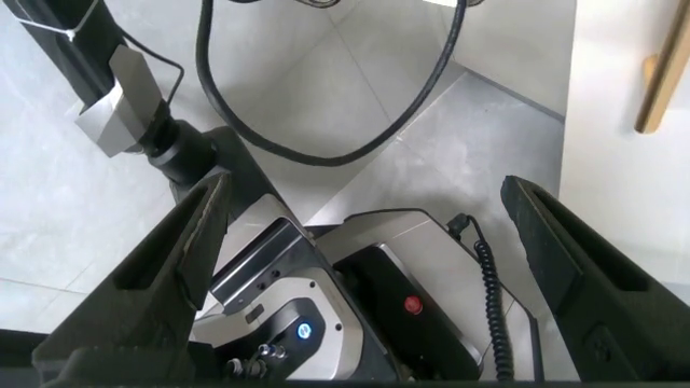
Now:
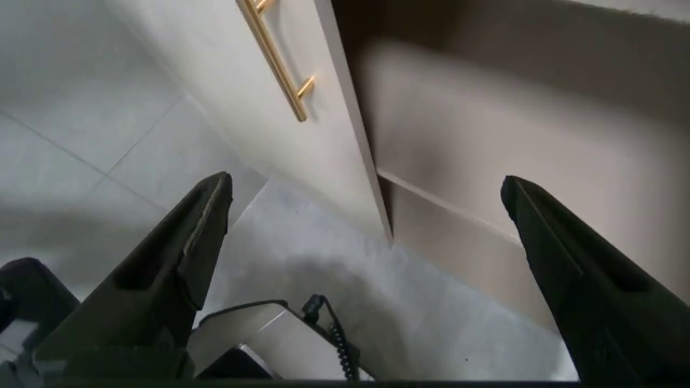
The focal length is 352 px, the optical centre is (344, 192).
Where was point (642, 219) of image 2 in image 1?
out of view
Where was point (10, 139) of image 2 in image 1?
out of view
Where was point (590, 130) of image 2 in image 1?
out of view
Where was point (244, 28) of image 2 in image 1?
out of view
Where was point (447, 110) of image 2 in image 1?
out of view
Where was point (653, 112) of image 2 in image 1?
out of view
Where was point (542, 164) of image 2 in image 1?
out of view
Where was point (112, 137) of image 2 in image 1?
out of view
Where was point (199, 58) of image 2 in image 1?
out of view
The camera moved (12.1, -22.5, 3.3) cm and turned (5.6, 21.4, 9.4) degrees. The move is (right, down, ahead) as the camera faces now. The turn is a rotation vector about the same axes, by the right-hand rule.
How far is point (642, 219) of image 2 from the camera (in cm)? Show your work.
Match in image 1: out of view, so can't triangulate
Depth by eye: about 39.1 cm
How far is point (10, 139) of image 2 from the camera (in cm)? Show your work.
Match in image 1: out of view, so can't triangulate
Depth by eye: about 47.8 cm
